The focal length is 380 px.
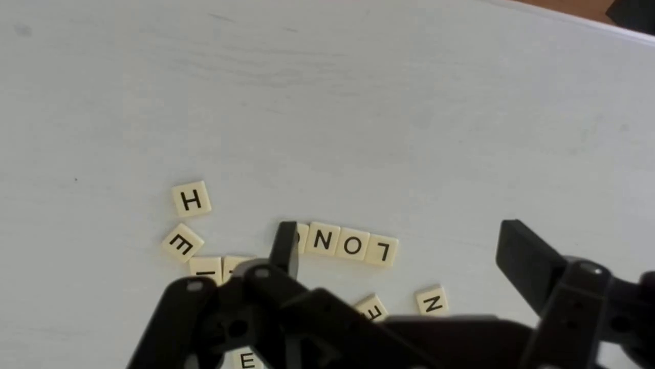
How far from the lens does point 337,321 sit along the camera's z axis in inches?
3.42

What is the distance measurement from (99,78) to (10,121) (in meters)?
0.05

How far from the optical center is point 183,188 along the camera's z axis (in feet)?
0.70

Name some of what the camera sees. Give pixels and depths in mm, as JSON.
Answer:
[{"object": "word", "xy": [344, 242], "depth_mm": 232}]

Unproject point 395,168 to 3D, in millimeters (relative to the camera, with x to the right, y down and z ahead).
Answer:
(40, -11, 227)

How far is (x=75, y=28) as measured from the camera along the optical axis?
194 millimetres

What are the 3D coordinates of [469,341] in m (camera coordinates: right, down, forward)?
(0.033, 0.036, 0.088)

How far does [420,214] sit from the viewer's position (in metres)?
0.23

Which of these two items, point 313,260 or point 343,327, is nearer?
point 343,327

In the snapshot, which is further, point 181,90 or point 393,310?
point 393,310

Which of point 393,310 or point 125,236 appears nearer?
point 125,236

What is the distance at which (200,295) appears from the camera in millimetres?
103

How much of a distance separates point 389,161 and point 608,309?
0.14 metres

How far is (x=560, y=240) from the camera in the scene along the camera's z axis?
0.25m

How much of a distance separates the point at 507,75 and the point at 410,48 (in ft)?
0.20

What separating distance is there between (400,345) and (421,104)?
0.17 m

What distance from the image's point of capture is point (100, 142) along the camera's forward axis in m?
0.21

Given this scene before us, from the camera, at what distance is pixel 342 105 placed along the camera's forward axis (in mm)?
215
